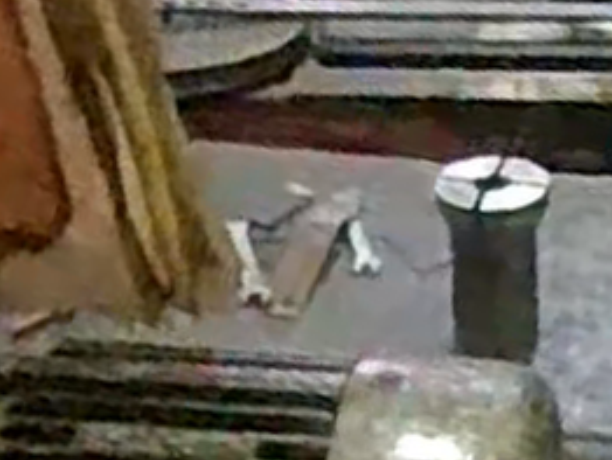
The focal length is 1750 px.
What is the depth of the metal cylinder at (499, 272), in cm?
105.7
